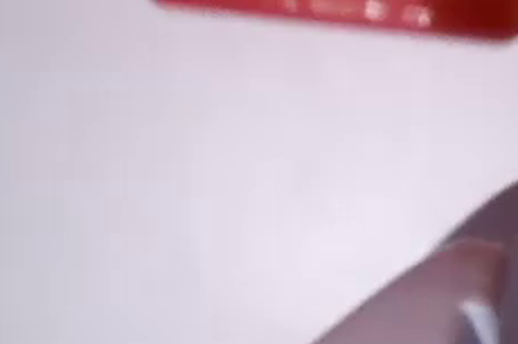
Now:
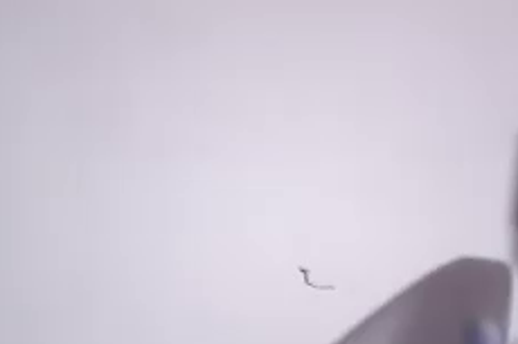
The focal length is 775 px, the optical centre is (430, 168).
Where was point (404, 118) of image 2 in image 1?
out of view
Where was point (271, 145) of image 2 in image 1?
out of view
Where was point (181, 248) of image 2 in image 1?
out of view
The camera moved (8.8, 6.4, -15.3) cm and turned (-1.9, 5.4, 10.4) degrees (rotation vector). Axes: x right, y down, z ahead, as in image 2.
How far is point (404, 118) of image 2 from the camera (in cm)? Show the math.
Match in image 1: out of view, so can't triangulate
Depth by eye ~ 24.1 cm
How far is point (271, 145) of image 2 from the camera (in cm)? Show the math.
Match in image 1: out of view, so can't triangulate
Depth by eye ~ 24.3 cm
